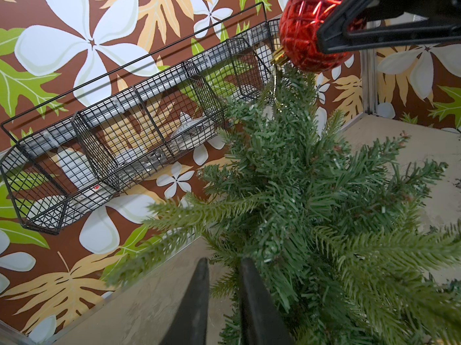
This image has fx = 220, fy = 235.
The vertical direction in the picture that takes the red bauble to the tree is down.
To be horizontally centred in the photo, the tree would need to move left.
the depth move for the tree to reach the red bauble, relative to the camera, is closer
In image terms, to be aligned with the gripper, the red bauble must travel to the left.
